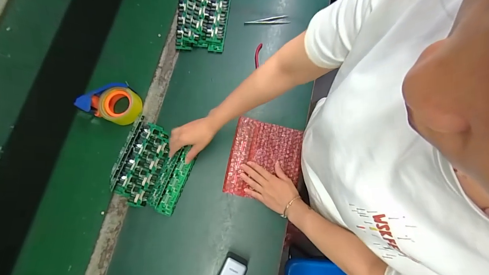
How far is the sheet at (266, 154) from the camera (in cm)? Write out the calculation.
Edges: (257, 119), (239, 196)
Actual size across the view ≈ 20.3 cm
Apparent size = sqrt((257 - 239)^2 + (196 - 119)^2) = 79 px
Focal length ≈ 240 px
Depth = focal length * actual size / apparent size = 240 * 20.3 / 79 = 61.7 cm
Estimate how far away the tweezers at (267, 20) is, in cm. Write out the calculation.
Edges: (243, 23), (289, 21)
Actual size across the view ≈ 13.5 cm
Apparent size = sqrt((289 - 243)^2 + (23 - 21)^2) = 46 px
Depth = focal length * actual size / apparent size = 240 * 13.5 / 46 = 70.4 cm
